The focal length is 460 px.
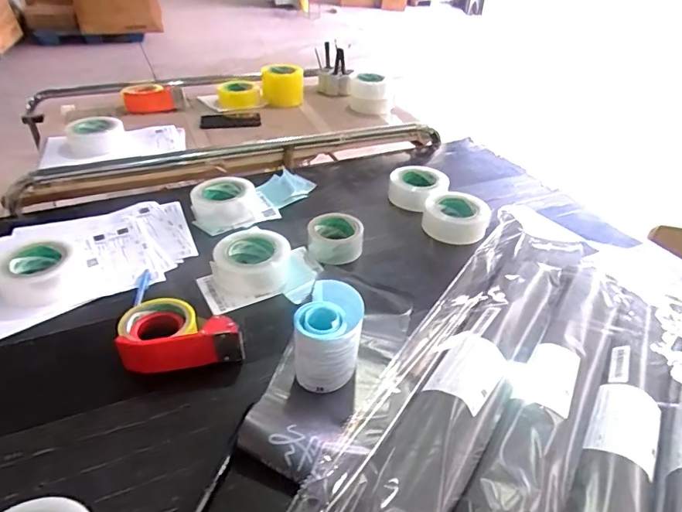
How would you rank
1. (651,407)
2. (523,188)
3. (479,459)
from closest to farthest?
(479,459) → (651,407) → (523,188)

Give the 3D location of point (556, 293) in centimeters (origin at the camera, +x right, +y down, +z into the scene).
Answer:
(32.0, 5.6, 67.9)

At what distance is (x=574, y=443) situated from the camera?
0.49 meters

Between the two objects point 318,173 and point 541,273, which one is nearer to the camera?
point 541,273

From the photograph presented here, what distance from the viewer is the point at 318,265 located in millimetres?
823

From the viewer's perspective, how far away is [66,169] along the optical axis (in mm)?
953

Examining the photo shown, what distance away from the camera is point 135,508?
0.47 metres

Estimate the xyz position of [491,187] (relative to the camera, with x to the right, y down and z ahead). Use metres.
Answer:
(0.358, -0.163, 1.088)

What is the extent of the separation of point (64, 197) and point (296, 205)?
1.681 ft

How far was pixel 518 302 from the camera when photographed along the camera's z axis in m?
0.66

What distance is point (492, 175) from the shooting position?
1.17 metres

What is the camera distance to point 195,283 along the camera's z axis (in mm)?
777

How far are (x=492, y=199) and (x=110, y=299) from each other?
808 millimetres

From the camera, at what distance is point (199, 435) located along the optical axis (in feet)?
1.80

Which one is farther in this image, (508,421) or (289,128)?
(289,128)

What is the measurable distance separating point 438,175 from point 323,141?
32.0 cm

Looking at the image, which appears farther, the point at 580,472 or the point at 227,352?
the point at 227,352

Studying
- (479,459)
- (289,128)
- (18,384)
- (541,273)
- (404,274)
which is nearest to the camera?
(479,459)

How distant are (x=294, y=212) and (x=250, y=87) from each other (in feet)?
2.07

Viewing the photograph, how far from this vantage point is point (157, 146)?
1176 millimetres

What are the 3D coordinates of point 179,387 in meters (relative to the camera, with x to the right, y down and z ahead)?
(-0.213, 0.173, 0.603)

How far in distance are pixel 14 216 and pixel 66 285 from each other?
32.6 centimetres

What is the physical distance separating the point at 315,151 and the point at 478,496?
3.009 feet
